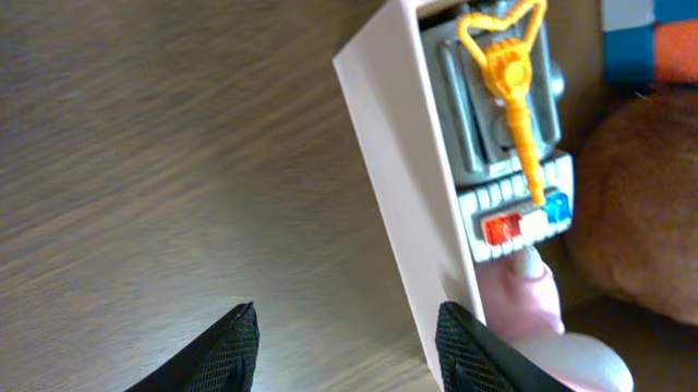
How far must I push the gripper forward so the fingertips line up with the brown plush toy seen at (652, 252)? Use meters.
Around 0.046 m
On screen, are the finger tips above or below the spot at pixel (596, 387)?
Above
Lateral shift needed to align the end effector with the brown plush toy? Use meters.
0.122 m right
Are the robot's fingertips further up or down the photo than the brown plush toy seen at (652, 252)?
Down
